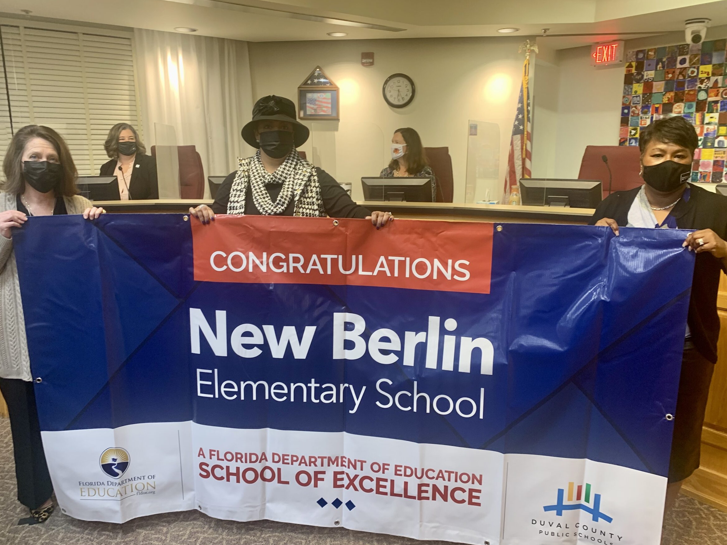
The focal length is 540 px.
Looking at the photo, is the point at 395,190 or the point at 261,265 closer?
the point at 261,265

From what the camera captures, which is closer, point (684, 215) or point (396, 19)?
point (684, 215)

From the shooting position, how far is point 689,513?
7.08 ft

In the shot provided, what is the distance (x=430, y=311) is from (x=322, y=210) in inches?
26.4

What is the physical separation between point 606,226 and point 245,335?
1231 millimetres

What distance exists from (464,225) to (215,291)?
0.88 meters

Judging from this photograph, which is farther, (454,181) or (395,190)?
(454,181)

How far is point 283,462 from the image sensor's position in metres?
1.89

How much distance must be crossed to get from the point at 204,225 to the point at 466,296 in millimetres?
924

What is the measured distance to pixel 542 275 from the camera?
1.68 meters

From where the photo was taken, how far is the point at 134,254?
1.87 meters

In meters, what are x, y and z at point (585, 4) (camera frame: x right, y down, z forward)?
(2.33, -2.81, 5.64)

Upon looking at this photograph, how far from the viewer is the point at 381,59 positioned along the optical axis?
6.94 m

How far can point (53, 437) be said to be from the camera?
1.91 metres

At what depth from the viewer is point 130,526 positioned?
2.01 meters

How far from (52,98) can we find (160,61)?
1289 mm

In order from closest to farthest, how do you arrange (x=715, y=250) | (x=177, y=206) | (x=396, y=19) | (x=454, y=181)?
1. (x=715, y=250)
2. (x=177, y=206)
3. (x=396, y=19)
4. (x=454, y=181)

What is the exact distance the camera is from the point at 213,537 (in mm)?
1944

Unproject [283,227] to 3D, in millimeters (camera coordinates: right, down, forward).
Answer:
(-273, -152, 1820)

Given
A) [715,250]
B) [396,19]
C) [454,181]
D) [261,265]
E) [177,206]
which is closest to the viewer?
[715,250]

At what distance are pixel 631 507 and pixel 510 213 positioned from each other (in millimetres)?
1735

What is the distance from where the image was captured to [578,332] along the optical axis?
165 centimetres

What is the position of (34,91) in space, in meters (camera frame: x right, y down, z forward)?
(-3.64, -2.00, 5.95)
